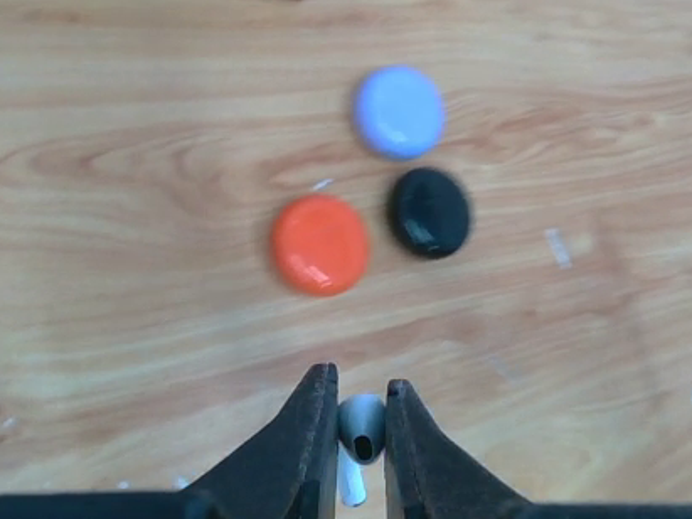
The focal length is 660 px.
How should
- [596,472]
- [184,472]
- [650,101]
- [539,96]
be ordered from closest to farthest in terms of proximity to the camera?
[184,472]
[596,472]
[539,96]
[650,101]

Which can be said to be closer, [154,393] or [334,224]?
[154,393]

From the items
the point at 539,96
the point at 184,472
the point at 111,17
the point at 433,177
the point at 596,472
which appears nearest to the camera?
the point at 184,472

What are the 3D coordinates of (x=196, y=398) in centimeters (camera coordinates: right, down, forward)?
(-6.6, 6.1, 28.7)

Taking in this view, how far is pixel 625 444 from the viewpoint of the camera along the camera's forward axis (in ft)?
1.269

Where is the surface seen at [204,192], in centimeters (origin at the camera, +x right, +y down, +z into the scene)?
(-6.6, -3.0, 31.1)

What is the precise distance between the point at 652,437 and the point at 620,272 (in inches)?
4.16

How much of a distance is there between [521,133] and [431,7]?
9.2 centimetres

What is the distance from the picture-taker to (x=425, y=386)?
13.26 inches

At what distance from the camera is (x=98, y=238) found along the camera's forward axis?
286 millimetres

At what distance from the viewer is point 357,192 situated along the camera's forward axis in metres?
0.346

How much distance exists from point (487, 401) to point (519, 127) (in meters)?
0.170

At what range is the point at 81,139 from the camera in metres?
0.293

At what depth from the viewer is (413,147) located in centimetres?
34.6

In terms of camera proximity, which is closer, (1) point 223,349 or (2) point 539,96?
(1) point 223,349

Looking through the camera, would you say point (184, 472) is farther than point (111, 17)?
No

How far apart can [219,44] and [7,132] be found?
10.8 cm

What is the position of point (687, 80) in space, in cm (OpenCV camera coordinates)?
(25.6, -13.4, 49.2)

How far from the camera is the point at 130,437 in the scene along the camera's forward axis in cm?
27.2

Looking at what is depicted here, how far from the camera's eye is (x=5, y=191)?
10.83 inches

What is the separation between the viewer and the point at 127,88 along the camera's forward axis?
1.007 ft

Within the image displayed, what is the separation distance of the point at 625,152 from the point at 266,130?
0.254 m

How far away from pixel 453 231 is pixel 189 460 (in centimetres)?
17.2
